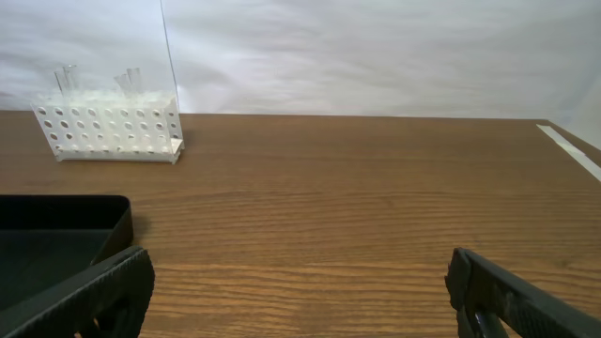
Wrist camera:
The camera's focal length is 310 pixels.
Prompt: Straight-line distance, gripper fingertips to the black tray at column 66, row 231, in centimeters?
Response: Around 35.2 cm, I'd say.

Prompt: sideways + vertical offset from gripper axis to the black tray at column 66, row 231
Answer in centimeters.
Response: Go 26.1 cm to the left and 14.4 cm down.

